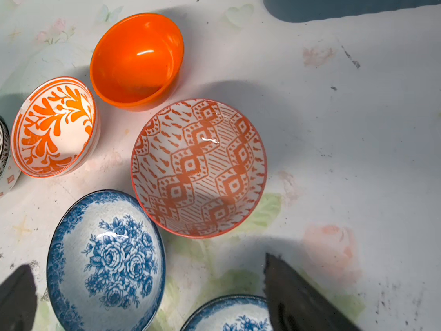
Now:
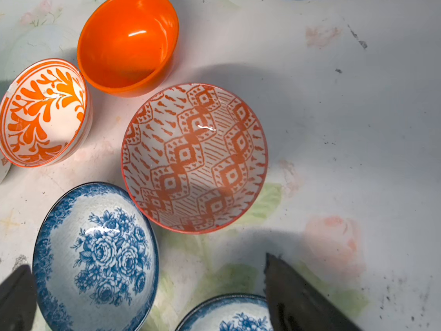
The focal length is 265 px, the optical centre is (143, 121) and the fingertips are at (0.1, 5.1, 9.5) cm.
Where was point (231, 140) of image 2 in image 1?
[234, 152]
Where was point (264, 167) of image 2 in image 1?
[264, 177]
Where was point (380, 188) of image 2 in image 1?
[374, 198]
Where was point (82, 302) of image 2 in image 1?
[92, 304]
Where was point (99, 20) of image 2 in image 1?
[110, 40]
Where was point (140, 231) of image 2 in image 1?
[147, 238]
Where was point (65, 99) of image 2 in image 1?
[74, 114]
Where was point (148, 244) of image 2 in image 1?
[155, 250]
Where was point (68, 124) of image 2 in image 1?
[77, 137]
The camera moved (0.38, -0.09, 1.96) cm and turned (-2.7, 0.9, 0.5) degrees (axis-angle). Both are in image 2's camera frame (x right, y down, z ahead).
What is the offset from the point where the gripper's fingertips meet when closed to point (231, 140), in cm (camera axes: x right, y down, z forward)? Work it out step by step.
In image 1: (234, 152)
Lens distortion: small
Corrected for the turn = (234, 152) rotated by (2.7, -0.9, -0.5) degrees = (229, 139)
Disparity in x = 229 - 231 = -2 px, too small to triangulate
Depth: about 24.5 cm
Right of the camera = (x - centre x) * depth / focal length = (231 - 143) * 24.5 / 265 = 8.1 cm
Down from the camera = (y - centre y) * depth / focal length = (140 - 121) * 24.5 / 265 = 1.8 cm
From the fingertips = (right, down, depth) - fingertips = (8.1, 1.8, 24.5) - (0.1, 5.1, 9.5) = (8.0, -3.3, 15.0) cm
Would closing now pinch that exact spot? no
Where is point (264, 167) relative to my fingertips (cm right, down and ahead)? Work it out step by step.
In image 1: (264, 177)
Lens distortion: small
Corrected for the turn = (264, 177) rotated by (2.7, -0.9, -0.5) degrees = (258, 163)
Disparity in x = 258 - 264 = -6 px, too small to triangulate
Depth: about 19.7 cm
Right of the camera: about 9.1 cm
Down from the camera: about 3.2 cm
From the fingertips = (right, down, depth) - fingertips = (9.1, 3.2, 19.7) - (0.1, 5.1, 9.5) = (9.0, -1.9, 10.2) cm
Would closing now pinch that exact spot? no
